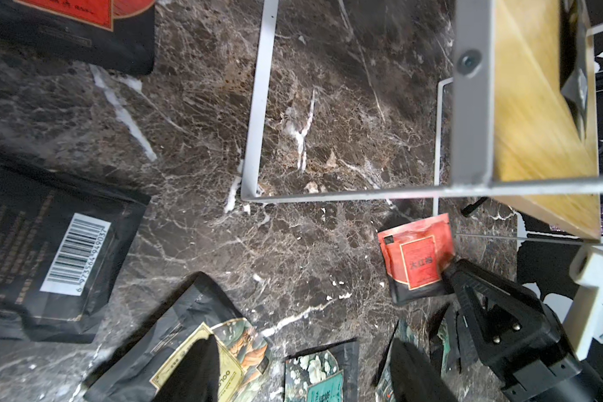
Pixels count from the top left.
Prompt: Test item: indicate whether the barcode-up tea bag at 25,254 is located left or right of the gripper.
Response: left

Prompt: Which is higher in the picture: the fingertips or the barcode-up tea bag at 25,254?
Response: the barcode-up tea bag at 25,254

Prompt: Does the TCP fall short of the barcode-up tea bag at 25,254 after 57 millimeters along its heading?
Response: no

